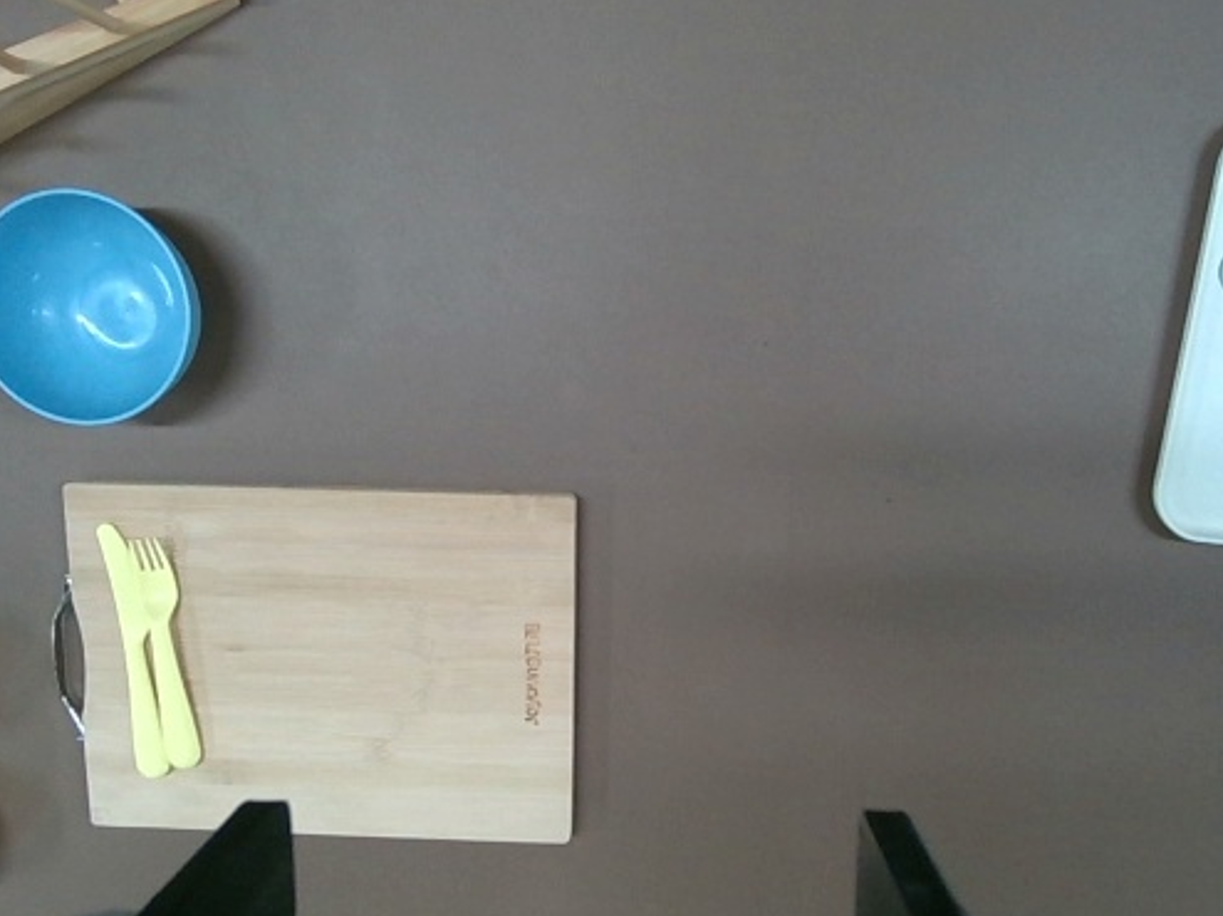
Looking at the wooden board seen at column 377, row 637, how wide is it? (in m) Roughly is fine. Just the number.
0.32
Tell me how far into the scene the wooden board seen at column 377, row 637 sits, measured from the camera. (in m) Roughly is fine. Just the number.
0.63
